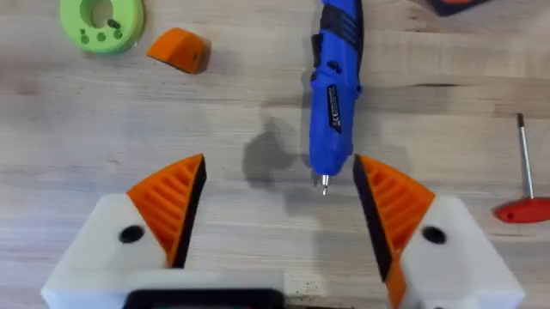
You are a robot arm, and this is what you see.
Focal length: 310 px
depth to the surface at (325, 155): 33.2 centimeters
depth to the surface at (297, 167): 37.6 centimeters
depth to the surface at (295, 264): 38.9 centimeters
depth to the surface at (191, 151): 37.8 centimeters
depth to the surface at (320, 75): 32.7 centimeters
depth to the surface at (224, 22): 36.0 centimeters
